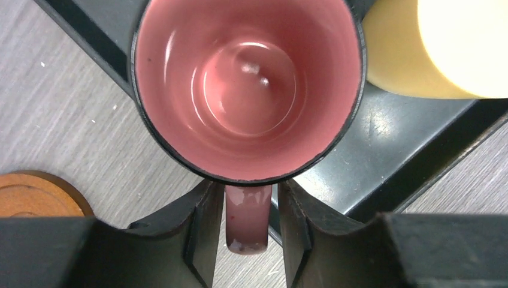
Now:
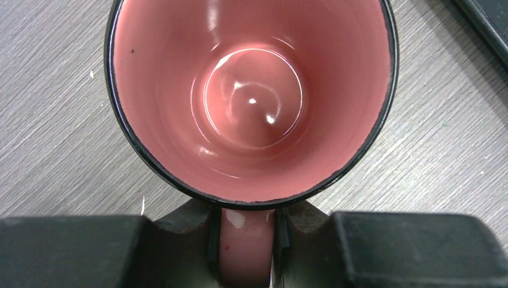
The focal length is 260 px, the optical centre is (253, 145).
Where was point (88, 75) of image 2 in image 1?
out of view
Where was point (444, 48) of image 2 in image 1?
hidden
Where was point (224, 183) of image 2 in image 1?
moved
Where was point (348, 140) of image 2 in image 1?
moved
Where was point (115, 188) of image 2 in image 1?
out of view
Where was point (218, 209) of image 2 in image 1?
on the gripper
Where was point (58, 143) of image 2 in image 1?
out of view
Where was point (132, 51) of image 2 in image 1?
moved
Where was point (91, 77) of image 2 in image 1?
out of view
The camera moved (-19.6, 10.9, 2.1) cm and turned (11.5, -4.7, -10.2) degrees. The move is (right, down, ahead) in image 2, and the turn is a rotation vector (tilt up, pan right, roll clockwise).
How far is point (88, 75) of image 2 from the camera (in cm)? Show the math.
Same point in image 1: out of view, so can't triangulate
Depth: about 21.7 cm
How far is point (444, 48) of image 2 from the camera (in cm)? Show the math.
Same point in image 1: hidden, so can't triangulate
Depth: about 19.6 cm
